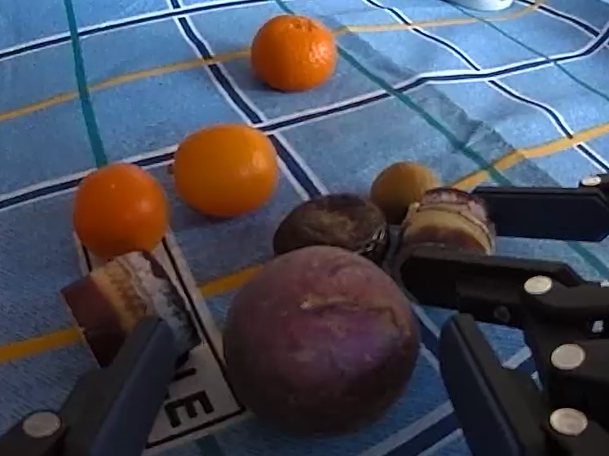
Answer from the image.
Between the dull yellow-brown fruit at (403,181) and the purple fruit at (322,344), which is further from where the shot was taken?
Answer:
the dull yellow-brown fruit
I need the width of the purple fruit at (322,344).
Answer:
around 0.045 meters
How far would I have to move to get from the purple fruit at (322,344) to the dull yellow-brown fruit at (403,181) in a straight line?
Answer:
around 0.093 meters
